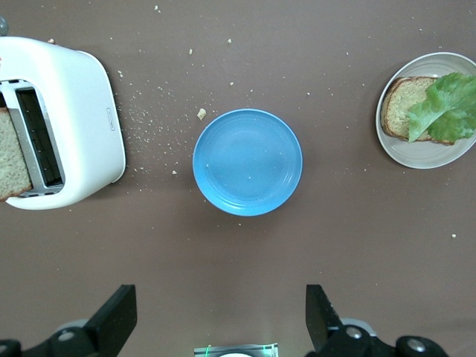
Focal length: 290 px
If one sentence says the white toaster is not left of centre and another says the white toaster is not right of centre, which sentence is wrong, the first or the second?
The first.
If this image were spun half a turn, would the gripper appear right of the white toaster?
No.
